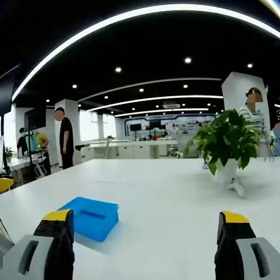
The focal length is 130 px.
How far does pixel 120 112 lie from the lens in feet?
18.030

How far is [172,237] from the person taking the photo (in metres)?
0.232

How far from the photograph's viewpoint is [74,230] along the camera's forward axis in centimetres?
24.9

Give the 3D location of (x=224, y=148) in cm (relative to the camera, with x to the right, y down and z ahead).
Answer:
(33.4, 2.8, 42.3)

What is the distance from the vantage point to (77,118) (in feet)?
13.936

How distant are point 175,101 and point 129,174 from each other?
4.748 metres

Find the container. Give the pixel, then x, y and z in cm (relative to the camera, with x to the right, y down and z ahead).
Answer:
[91,217], at (-15.8, 24.0, 32.3)

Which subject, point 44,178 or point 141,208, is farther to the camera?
point 44,178

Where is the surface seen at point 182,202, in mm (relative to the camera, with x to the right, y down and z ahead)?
(153, 221, 396)

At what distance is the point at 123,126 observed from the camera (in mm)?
5734

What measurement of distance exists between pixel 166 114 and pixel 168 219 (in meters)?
5.057

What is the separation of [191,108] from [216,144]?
4851 millimetres

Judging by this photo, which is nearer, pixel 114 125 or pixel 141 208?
pixel 141 208

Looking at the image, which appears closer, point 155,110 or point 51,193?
point 51,193

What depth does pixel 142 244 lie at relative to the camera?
22.0cm

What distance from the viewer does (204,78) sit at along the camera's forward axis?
3.129 m

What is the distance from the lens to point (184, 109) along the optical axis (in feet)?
15.843

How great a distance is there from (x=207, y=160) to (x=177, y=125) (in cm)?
470.8

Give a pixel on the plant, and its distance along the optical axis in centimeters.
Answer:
[229,142], 39.6 centimeters
